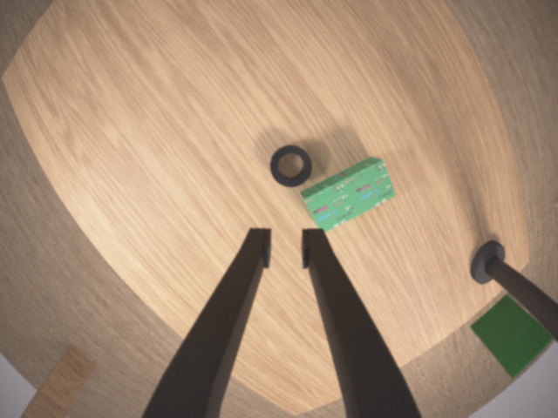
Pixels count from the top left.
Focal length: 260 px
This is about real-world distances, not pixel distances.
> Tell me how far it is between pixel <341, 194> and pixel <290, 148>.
8.1 centimetres
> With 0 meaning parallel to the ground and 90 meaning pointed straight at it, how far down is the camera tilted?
73°
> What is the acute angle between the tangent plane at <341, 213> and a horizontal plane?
0°
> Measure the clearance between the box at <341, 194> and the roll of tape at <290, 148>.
1.2 centimetres
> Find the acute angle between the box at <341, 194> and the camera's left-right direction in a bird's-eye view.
27°
